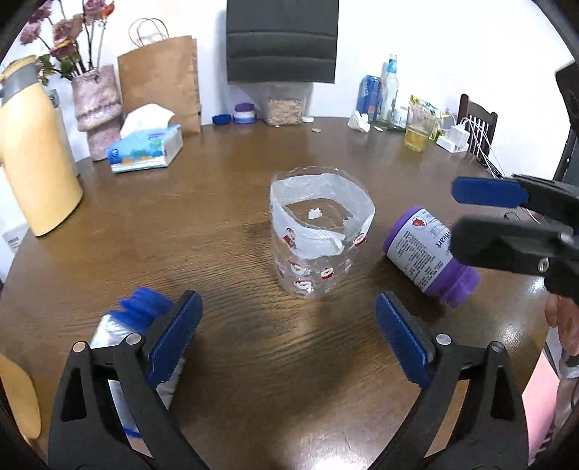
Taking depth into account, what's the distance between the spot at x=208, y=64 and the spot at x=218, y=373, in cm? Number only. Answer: 63.0
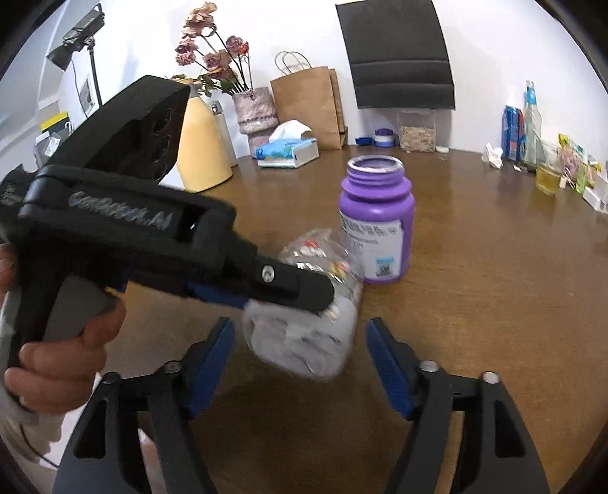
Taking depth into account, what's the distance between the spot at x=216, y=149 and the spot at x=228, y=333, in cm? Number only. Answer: 54.7
